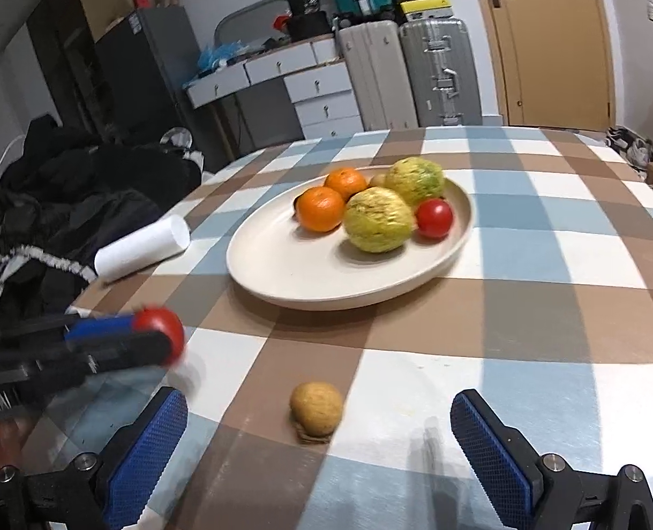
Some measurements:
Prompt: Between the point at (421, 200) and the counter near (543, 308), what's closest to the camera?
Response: The counter near (543, 308)

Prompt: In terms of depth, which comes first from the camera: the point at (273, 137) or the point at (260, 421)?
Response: The point at (260, 421)

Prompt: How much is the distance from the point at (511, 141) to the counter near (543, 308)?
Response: 0.352 m

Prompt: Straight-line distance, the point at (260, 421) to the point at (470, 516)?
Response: 0.116 m

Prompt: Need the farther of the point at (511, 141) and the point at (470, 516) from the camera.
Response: The point at (511, 141)

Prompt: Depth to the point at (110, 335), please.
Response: 0.123 m

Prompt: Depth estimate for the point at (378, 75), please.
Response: 1.564 m

